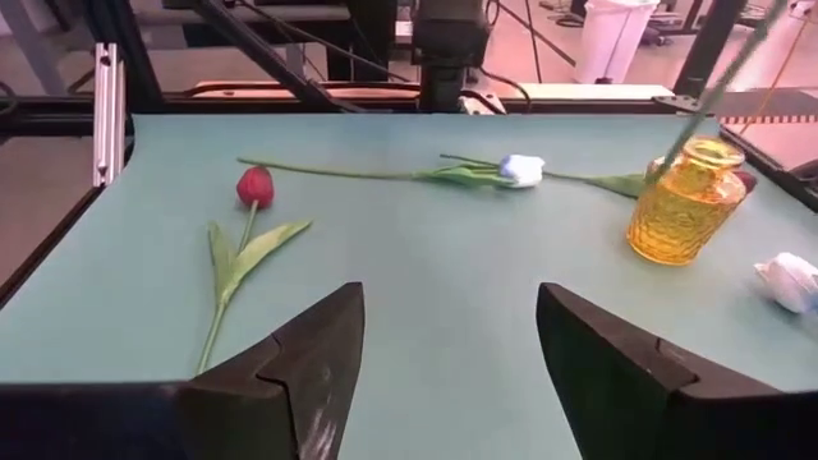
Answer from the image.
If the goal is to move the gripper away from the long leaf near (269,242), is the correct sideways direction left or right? right
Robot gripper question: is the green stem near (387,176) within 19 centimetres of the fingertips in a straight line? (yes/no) no
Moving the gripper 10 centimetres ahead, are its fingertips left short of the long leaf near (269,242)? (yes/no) yes
